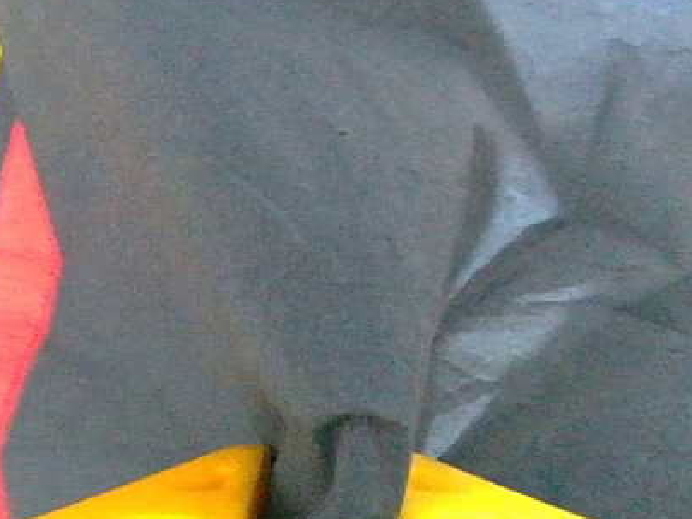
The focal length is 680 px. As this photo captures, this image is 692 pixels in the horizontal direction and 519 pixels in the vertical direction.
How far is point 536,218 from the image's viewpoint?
0.419 feet

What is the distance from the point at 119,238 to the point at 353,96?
0.174 ft

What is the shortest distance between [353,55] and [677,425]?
3.50 inches

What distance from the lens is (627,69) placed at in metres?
0.134

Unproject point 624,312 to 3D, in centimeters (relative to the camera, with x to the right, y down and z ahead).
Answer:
(5.0, 1.0, 12.5)

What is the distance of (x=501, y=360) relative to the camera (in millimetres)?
121

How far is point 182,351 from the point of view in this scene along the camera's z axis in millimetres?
122

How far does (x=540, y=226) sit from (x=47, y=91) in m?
0.102

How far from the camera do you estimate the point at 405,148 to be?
0.128 m

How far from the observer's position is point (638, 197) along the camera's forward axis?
5.06 inches

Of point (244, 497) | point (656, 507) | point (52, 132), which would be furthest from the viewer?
point (52, 132)

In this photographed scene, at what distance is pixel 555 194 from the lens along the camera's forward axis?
12.9cm

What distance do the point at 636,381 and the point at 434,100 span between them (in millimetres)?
63

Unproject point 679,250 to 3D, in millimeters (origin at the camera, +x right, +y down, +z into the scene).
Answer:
(61, -2, 126)

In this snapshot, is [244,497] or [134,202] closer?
[244,497]

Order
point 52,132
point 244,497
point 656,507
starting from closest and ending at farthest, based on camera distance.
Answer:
point 244,497 → point 656,507 → point 52,132

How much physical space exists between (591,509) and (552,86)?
0.252 feet

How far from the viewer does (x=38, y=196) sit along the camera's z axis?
0.135 meters

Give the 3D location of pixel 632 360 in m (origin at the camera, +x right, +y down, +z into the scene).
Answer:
(0.051, 0.018, 0.123)

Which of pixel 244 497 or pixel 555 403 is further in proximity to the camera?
pixel 555 403

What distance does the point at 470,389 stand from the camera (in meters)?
0.120

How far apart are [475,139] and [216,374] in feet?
0.213
